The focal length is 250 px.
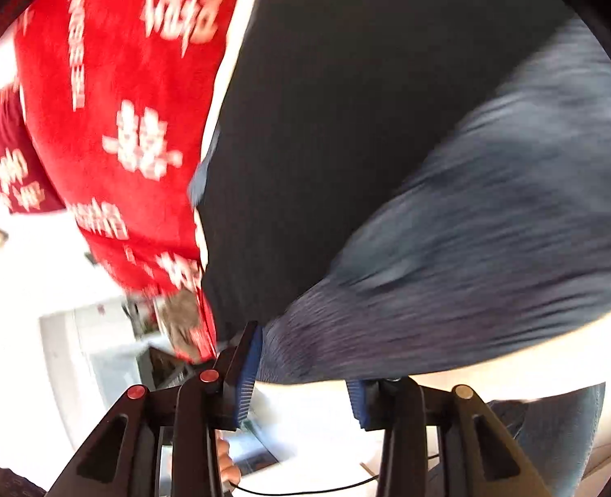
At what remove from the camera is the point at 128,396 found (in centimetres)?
5.7

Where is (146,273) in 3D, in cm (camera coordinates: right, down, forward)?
(-76.5, 11.1, 103.6)

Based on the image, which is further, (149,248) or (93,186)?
(149,248)

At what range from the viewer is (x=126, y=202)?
59.1cm

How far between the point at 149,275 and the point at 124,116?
2.946 feet

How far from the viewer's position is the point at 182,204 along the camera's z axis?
639 millimetres

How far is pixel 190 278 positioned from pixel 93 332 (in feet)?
8.59

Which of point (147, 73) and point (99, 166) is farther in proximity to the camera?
point (99, 166)

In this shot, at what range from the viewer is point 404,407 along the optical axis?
0.191ft

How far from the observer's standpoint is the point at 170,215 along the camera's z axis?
0.68 meters

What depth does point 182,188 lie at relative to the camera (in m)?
0.58

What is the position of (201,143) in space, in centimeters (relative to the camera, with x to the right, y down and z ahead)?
(-21.7, -22.4, 46.6)

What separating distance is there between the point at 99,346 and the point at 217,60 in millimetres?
3549

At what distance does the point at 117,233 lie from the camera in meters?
0.73

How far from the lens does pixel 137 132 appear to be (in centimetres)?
39.8

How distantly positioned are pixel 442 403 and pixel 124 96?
1.872 feet

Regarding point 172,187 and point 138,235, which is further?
point 138,235
